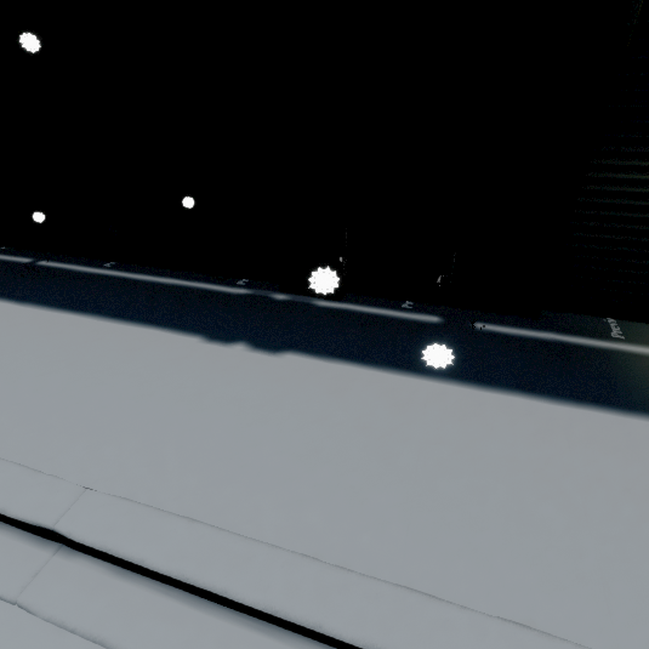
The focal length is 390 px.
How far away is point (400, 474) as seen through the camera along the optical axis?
321cm

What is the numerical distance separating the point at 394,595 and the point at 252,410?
197 cm

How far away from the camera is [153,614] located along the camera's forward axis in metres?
2.63

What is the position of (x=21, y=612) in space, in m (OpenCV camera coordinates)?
(-2.07, 1.97, 2.74)

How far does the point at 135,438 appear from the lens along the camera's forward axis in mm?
3600

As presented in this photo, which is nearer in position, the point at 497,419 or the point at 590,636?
the point at 590,636

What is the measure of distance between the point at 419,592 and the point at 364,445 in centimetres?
118

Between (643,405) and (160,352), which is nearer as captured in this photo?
(643,405)

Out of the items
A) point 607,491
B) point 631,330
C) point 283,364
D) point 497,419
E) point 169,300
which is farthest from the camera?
point 169,300

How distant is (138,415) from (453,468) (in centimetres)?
295

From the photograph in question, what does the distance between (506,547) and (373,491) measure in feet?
3.24

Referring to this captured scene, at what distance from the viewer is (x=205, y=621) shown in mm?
2582

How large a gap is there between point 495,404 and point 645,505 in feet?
4.26

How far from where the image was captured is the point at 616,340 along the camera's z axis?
15.1 ft

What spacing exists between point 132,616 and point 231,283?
14.1ft

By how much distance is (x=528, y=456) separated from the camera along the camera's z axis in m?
3.31

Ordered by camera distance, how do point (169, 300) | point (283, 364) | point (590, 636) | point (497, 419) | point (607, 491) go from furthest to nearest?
point (169, 300), point (283, 364), point (497, 419), point (607, 491), point (590, 636)

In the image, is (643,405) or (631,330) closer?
(643,405)

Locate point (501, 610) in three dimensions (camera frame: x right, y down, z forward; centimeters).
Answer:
(109, 177, 241)

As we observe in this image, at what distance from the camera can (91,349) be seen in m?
4.74

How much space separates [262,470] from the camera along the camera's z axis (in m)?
3.30

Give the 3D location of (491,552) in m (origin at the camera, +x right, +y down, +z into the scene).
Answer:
(1.15, 1.57, 2.69)

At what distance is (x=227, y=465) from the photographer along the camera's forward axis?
3341mm
